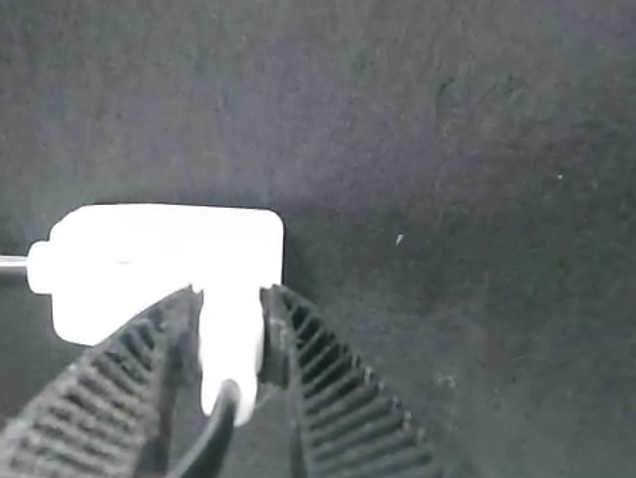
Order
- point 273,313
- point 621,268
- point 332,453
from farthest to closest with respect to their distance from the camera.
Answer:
point 621,268, point 273,313, point 332,453

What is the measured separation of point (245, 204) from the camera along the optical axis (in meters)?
0.144

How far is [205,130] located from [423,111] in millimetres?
47

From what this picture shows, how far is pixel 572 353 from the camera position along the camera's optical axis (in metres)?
0.149

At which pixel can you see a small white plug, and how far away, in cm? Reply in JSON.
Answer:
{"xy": [231, 346], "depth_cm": 11.8}

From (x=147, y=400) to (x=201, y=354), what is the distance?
0.081 ft

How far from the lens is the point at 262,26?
133 millimetres

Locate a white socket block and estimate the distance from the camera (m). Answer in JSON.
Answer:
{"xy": [164, 261], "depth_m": 0.135}

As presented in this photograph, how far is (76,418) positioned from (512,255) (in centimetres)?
9.6

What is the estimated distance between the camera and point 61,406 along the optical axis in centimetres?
9.3

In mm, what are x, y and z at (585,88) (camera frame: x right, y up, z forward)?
(54, 30, 132)

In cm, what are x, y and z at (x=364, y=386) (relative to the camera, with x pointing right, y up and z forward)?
(0.7, -2.3, 10.2)

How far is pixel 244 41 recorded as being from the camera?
5.27 inches

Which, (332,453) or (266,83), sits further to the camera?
(266,83)

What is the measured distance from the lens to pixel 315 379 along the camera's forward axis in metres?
0.104

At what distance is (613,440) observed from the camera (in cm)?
15.4

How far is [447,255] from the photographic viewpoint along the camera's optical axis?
0.473ft

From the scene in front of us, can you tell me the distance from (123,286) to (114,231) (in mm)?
12

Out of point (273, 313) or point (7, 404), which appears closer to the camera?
point (273, 313)
